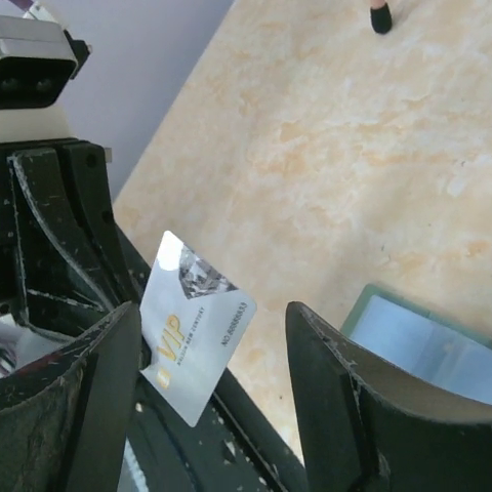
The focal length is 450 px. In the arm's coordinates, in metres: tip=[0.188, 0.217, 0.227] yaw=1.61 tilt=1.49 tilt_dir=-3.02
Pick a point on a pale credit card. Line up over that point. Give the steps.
Pale credit card: at (196, 308)
Going straight down, the gripper lands at: (456, 418)
Error right in the image ≈ -0.030 m
Error up in the image ≈ 0.019 m
Image right, in the arm's axes = (cos(yaw), sin(yaw)) = (cos(1.61), sin(1.61)) = (-0.039, 0.999)
Image up, in the arm's axes = (-sin(yaw), cos(yaw)) = (-0.999, -0.039)
Move = error right × image right + error up × image up = -0.030 × (-0.039, 0.999) + 0.019 × (-0.999, -0.039) = (-0.018, -0.031) m
New position = tip + move = (0.188, 0.217) + (-0.018, -0.031) = (0.170, 0.186) m
Distance to move = √((-0.018)² + (-0.031)²) = 0.036 m
Lined up already (within 0.02 m)? 0.036 ≥ 0.02, so no
